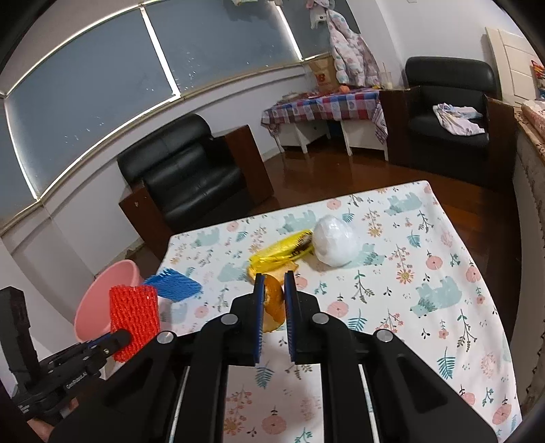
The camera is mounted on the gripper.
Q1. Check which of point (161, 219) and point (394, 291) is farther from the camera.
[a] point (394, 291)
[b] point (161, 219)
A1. b

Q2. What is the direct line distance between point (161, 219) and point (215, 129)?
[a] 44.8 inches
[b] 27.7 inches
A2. a

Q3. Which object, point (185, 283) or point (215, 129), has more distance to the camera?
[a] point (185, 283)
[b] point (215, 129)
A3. b

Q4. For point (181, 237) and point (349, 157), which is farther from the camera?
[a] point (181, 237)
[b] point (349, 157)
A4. b

